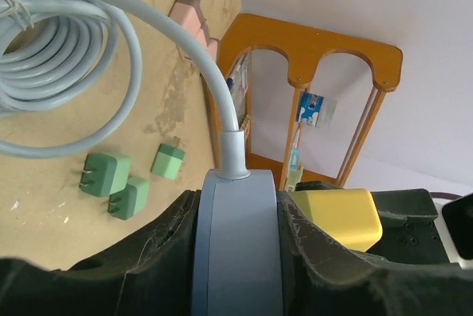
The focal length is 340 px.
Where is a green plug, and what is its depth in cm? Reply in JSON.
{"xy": [106, 166], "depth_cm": 34.3}
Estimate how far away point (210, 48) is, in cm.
50.5
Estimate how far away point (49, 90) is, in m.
0.214
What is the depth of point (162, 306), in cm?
7.2
